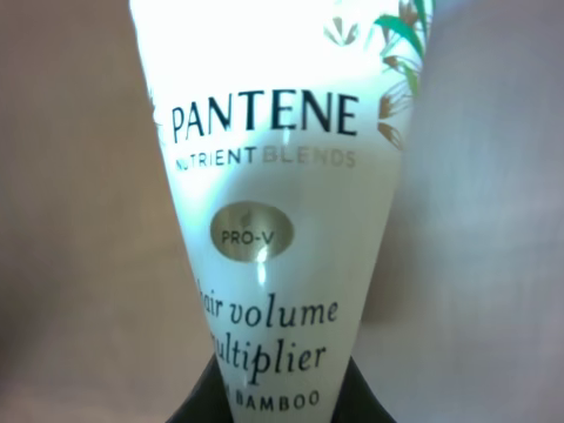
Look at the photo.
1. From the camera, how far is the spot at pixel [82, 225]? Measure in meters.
0.233 meters.
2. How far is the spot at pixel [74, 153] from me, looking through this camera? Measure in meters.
0.235 meters.
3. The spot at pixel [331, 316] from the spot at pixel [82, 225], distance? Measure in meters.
0.216 meters.
